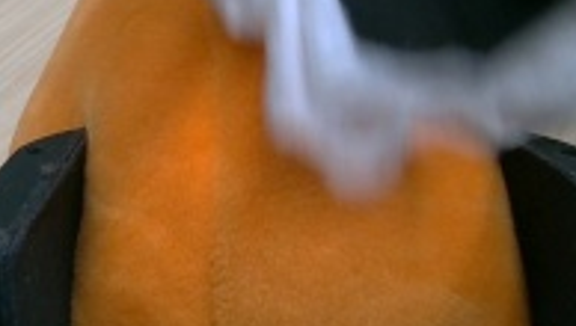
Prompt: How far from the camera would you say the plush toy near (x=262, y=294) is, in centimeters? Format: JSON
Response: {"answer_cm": 7.2}

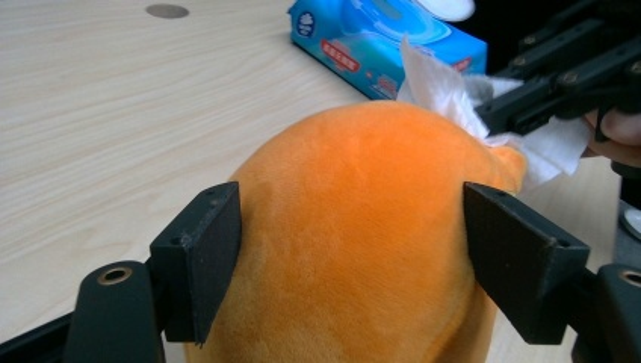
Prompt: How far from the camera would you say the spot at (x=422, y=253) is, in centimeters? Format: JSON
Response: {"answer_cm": 8.3}

